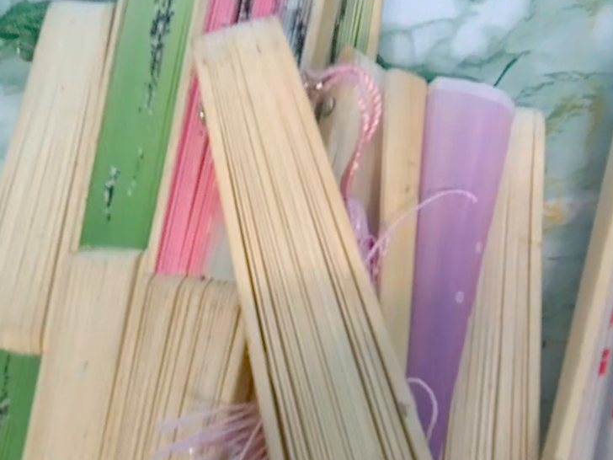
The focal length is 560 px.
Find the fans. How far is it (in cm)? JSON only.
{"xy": [295, 284], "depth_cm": 12.9}
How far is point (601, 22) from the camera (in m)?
0.177
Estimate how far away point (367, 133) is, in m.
0.151
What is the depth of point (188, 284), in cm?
13.8
